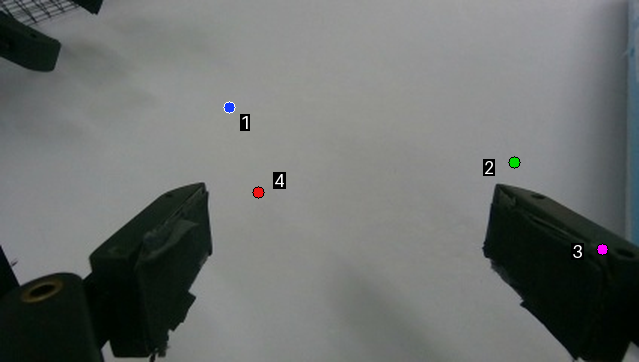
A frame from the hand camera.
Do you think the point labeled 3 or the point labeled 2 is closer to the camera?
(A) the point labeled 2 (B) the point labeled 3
(B) the point labeled 3
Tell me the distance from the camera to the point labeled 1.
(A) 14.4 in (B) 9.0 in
(B) 9.0 in
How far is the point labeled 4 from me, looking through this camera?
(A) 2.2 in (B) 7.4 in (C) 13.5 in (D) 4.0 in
(B) 7.4 in
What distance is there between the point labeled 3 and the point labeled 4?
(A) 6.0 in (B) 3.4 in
(A) 6.0 in
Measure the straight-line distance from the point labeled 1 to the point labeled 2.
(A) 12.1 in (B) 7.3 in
(B) 7.3 in
